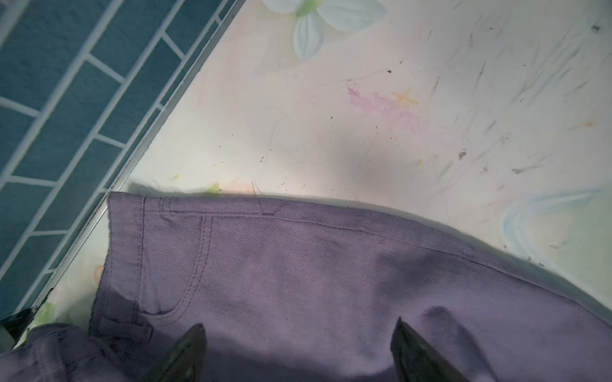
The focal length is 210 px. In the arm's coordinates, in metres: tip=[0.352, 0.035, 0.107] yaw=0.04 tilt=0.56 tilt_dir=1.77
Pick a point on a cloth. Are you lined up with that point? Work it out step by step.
Cloth: at (298, 280)
Spot straight below the gripper: (312, 270)
Error right in the picture ~ -0.012 m
Error up in the picture ~ -0.009 m
Picture right, in the arm's axes = (cos(yaw), sin(yaw)) = (cos(0.04), sin(0.04)) = (0.999, 0.040)
Picture up, in the arm's axes = (-sin(yaw), cos(yaw)) = (-0.040, 0.999)
Move = error right * picture right + error up * picture up = -0.012 * (0.999, 0.040) + (-0.009) * (-0.040, 0.999) = (-0.012, -0.009) m
Goal = tip + move = (0.352, 0.035) + (-0.012, -0.009) = (0.340, 0.026) m
Length of the move = sqrt((-0.012)**2 + (-0.009)**2) = 0.015 m
Lined up (within 0.02 m)? 0.015 < 0.02, so yes
